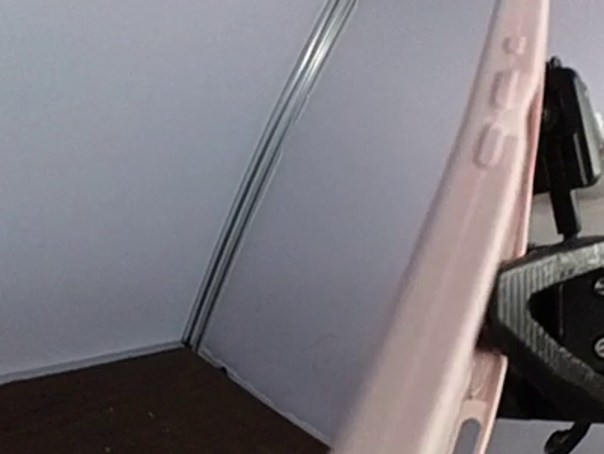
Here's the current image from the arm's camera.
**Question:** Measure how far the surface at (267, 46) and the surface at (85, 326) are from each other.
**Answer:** 52.5 centimetres.

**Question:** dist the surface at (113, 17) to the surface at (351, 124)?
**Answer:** 44.1 centimetres.

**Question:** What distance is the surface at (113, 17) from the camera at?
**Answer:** 55.9 centimetres.

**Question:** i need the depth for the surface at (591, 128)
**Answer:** 17.6 centimetres.

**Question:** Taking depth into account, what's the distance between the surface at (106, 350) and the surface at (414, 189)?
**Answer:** 56.0 centimetres.

